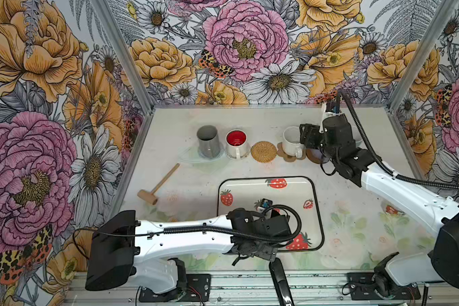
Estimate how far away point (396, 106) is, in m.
1.266
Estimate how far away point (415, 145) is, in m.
1.120
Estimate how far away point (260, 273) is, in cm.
78.9
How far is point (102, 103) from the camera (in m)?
0.925
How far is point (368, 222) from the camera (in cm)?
87.9
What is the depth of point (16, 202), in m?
0.594
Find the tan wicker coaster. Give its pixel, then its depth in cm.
(264, 152), 107.1 cm
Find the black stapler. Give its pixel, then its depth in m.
(286, 301), 0.695 m
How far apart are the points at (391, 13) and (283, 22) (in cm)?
39.9
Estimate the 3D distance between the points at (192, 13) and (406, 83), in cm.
96.5
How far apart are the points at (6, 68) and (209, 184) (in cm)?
65.2
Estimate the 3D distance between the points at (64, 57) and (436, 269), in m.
1.045
